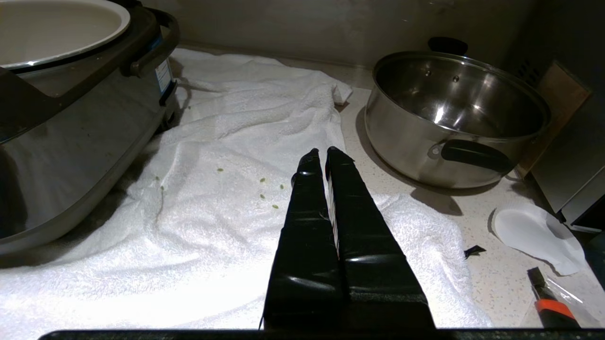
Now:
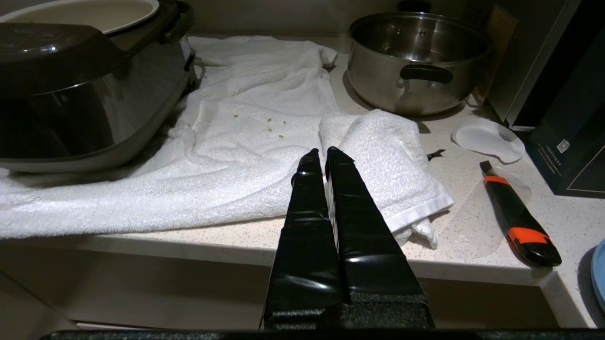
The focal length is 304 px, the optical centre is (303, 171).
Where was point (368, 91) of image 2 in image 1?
[389, 151]
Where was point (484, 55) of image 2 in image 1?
[544, 129]
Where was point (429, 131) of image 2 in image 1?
[461, 212]
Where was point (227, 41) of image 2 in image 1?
[222, 59]
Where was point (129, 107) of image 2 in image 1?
[61, 175]
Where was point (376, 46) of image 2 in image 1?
[404, 89]
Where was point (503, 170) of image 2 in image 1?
[559, 287]
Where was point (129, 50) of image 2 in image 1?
[66, 95]
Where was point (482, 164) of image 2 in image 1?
[531, 273]
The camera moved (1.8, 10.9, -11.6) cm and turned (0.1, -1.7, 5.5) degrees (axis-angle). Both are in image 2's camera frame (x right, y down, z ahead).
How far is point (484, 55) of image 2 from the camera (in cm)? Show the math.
In image 1: (544, 129)
Lens distortion: small
Corrected for the turn = (544, 129) rotated by (-0.1, 1.7, -5.5) degrees = (554, 105)
Shift in x = 554 − 484 = 70 px
Pixels from centre = 554 − 303 = 251 px
Depth = (focal length × move right − pixels from centre × move ahead) / shift = (304 × 1.8 − 251 × (-11.6)) / 70 = (547.2 − (-2911.6)) / 70 = 3458.8 / 70 = 49.4 cm
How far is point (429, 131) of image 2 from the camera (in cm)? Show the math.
In image 1: (461, 212)
Lens distortion: small
Corrected for the turn = (461, 212) rotated by (-0.1, 1.7, -5.5) degrees = (476, 197)
Shift in y = 197 − 131 = 66 px
Pixels from centre = 197 − 171 = 26 px
Depth = (focal length × move down − pixels from centre × move ahead) / shift = (304 × 10.9 − 26 × (-11.6)) / 66 = (3313.6 − (-301.6)) / 66 = 3615.2 / 66 = 54.8 cm
